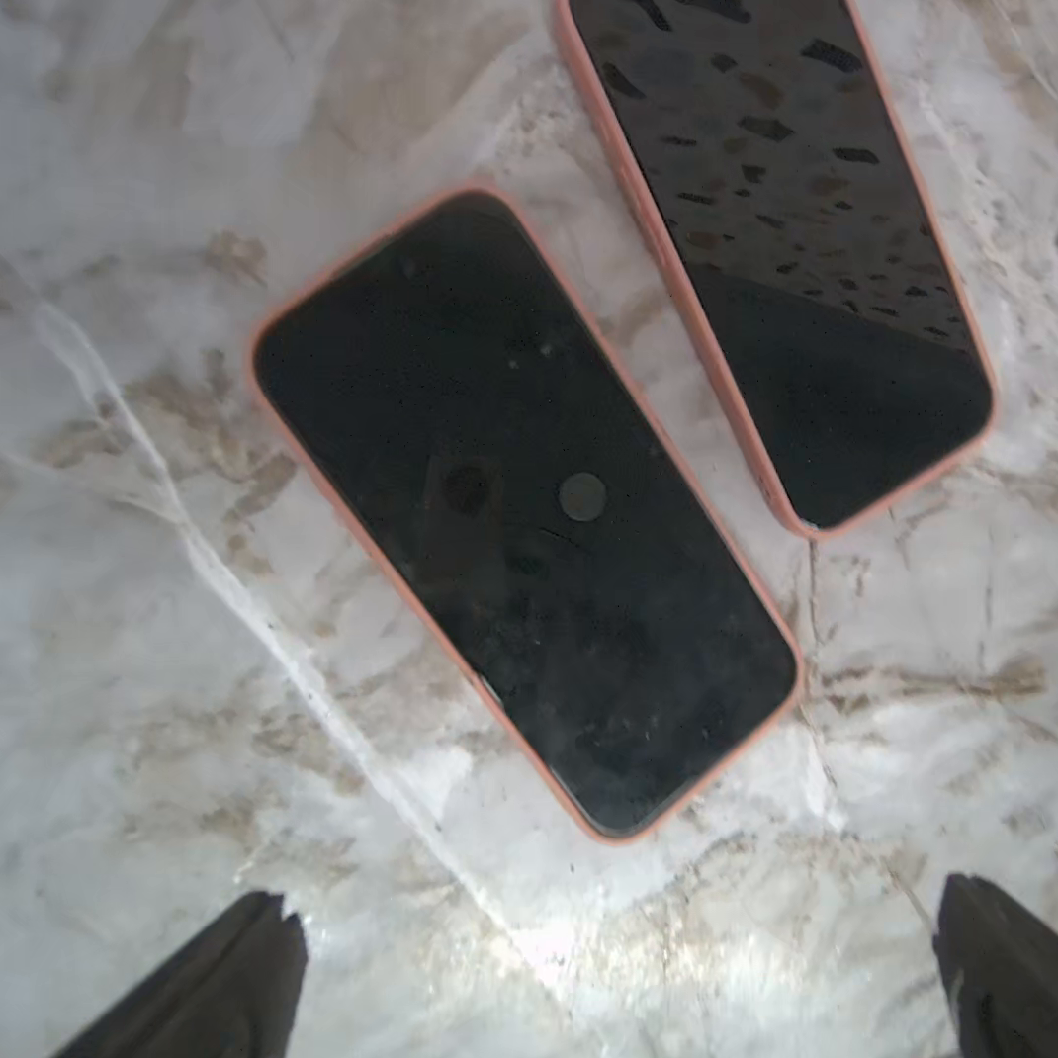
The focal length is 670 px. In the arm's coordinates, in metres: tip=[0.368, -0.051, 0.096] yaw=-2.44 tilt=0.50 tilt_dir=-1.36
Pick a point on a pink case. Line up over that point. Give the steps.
Pink case: pixel (634, 186)
Where the gripper would land: (547, 747)
Gap right in the image ≈ 0.023 m
Gap up in the image ≈ 0.130 m
Image right, in the arm's axes = (cos(yaw), sin(yaw)) = (cos(-2.44), sin(-2.44)) = (-0.764, -0.645)
Image up, in the arm's axes = (-sin(yaw), cos(yaw)) = (0.645, -0.764)
Move = gap right · image right + gap up · image up = 0.023 · (-0.764, -0.645) + 0.130 · (0.645, -0.764) = (0.066, -0.114) m
New position = tip + move = (0.368, -0.051) + (0.066, -0.114) = (0.434, -0.165) m
Distance to move = √(0.066² + (-0.114)²) = 0.132 m
Lined up to begin with (within 0.02 m)? 0.132 ≥ 0.02, so no
